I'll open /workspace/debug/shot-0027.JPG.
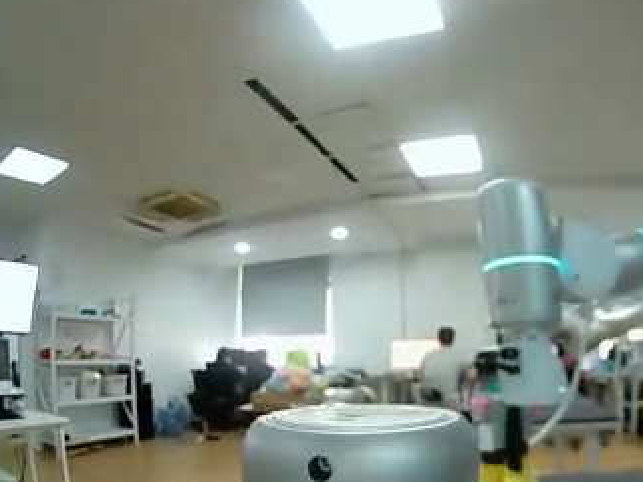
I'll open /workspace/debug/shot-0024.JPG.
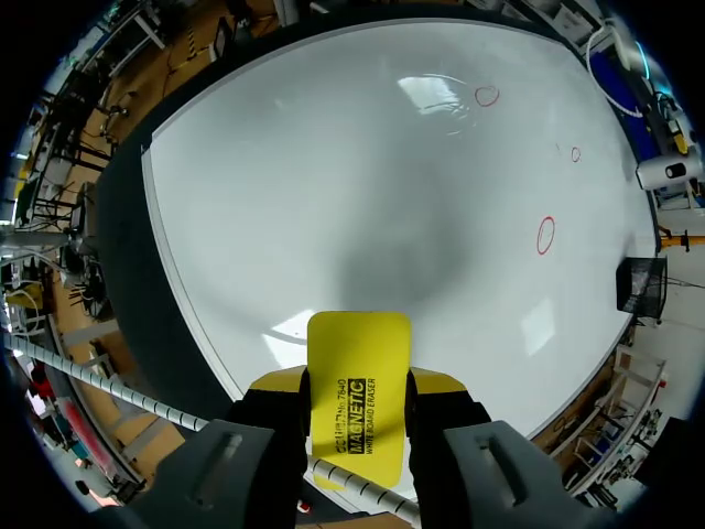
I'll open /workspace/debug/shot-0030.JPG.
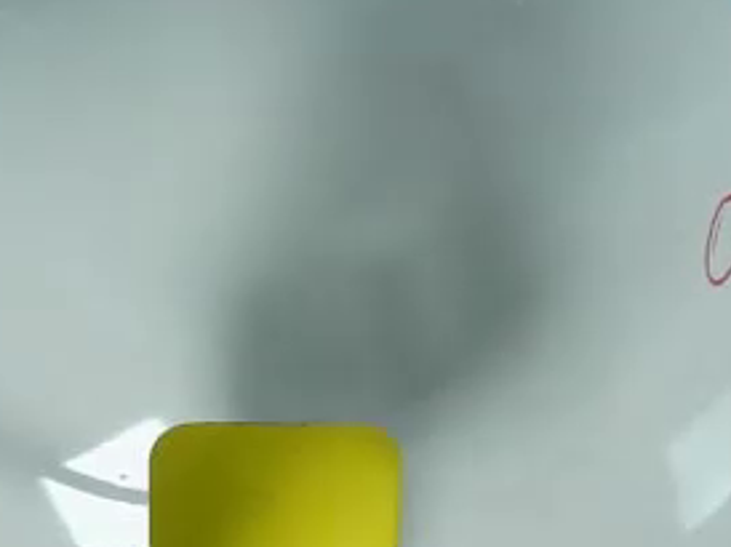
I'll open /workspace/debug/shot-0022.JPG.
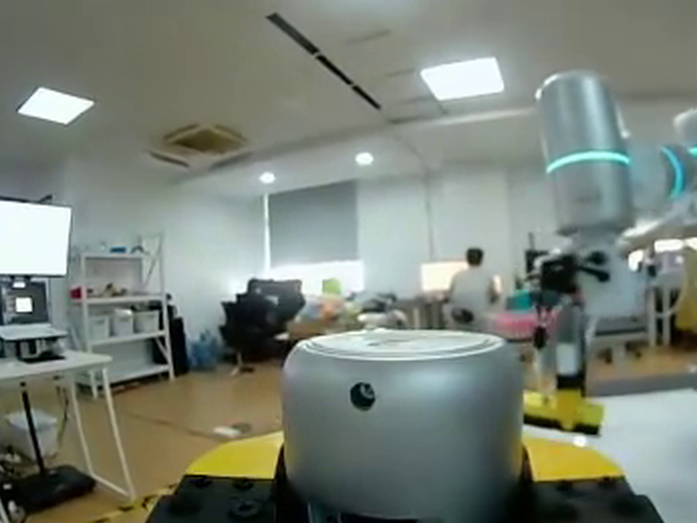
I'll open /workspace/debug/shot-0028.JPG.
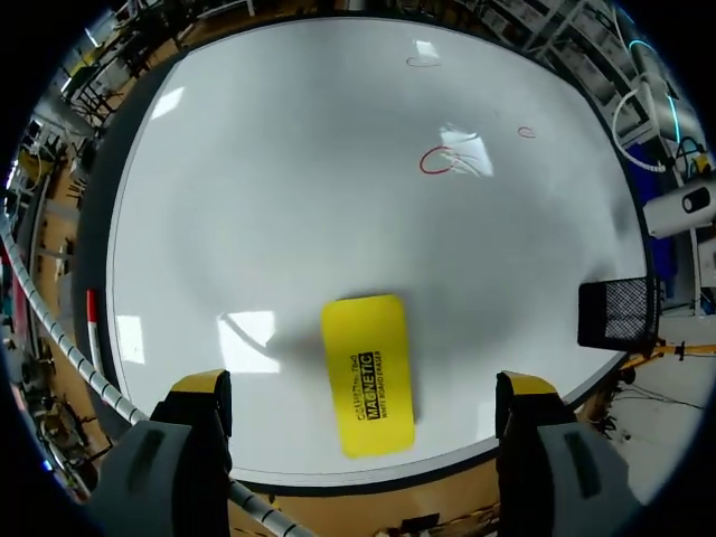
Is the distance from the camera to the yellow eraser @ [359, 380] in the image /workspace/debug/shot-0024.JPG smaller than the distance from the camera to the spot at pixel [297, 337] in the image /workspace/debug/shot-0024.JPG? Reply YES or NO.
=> YES
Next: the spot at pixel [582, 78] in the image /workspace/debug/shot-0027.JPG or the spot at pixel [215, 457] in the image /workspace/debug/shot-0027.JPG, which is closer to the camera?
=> The closer one is the spot at pixel [582, 78] in the image /workspace/debug/shot-0027.JPG.
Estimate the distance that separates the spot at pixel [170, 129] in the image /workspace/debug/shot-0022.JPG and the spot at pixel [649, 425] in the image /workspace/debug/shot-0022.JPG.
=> Roughly 14.2 feet in a straight line.
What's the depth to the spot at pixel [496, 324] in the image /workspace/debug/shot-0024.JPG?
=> 0.6 feet, roughly.
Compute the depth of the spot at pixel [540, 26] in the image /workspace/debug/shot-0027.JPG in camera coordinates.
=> That's 6.0 feet.
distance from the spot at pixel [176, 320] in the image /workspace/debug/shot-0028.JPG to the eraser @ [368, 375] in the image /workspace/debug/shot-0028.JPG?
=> Looks like 0.5 feet.
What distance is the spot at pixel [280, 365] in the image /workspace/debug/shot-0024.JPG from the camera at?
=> Approximately 0.6 feet.
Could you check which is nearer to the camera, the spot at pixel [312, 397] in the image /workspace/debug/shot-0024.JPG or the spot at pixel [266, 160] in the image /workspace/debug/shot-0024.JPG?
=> The spot at pixel [312, 397] in the image /workspace/debug/shot-0024.JPG sits closer.
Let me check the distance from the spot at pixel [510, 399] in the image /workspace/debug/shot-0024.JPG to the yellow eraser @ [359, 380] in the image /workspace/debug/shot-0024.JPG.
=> ~0.7 feet
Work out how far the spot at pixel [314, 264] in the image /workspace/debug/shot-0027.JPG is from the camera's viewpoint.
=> About 18.2 feet.
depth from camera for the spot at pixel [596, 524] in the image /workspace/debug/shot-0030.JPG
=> The spot at pixel [596, 524] in the image /workspace/debug/shot-0030.JPG sits about 0.6 feet away.
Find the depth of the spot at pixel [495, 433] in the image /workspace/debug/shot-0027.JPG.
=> It's roughly 1.4 feet from the lens.
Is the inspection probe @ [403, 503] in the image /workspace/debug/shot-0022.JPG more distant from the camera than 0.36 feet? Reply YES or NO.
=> NO
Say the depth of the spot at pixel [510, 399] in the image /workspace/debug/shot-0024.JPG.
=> That's 0.6 feet.
